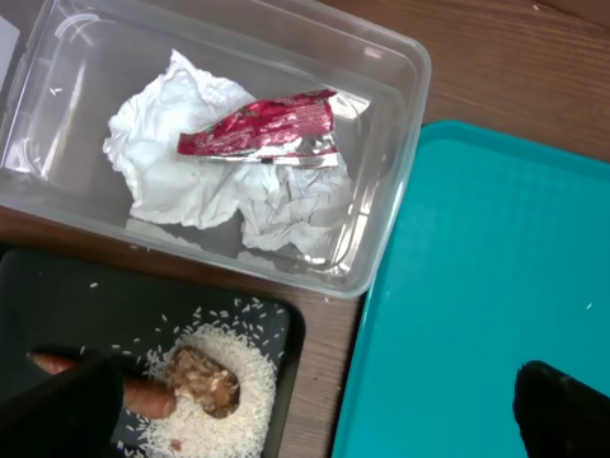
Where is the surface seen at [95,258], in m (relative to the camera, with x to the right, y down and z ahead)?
(-0.180, 0.026, 0.361)

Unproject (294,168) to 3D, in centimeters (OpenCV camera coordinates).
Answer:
(-0.9, -5.1, 35.0)

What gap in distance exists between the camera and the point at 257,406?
1.201ft

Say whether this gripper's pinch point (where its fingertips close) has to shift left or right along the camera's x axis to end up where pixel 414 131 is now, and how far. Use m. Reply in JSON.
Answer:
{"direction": "right", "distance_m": 0.073}

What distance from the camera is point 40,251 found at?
0.353 meters

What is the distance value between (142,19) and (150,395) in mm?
319

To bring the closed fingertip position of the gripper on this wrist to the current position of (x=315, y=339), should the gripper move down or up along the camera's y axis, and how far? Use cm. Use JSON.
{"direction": "down", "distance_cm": 6.7}

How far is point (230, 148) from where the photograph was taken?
321mm

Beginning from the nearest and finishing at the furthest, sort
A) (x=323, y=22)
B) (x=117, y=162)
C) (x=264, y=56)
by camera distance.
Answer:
(x=323, y=22) < (x=117, y=162) < (x=264, y=56)

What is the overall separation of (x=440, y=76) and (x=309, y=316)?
0.259 meters

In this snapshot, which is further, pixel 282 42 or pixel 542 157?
pixel 542 157

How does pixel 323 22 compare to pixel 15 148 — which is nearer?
pixel 323 22

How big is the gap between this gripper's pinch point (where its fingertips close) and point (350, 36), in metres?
0.260

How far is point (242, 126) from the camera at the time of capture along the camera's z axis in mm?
321

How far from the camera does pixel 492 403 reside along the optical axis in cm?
39.0

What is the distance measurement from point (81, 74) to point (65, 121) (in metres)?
0.043

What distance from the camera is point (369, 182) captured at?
14.78 inches

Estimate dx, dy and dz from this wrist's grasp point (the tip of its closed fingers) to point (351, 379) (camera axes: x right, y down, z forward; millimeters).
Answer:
(40, 102, 277)

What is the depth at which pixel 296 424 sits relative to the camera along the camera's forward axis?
14.74 inches

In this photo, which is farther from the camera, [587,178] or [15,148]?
[587,178]

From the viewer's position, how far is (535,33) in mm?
404

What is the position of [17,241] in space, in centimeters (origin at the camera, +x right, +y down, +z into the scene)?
(-24.3, 1.0, 35.5)

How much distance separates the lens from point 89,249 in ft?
1.183

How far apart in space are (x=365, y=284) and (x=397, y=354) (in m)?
0.140

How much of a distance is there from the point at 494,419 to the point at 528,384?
0.363m

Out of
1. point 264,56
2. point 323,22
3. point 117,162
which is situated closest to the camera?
point 323,22

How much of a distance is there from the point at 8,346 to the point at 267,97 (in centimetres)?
30.6
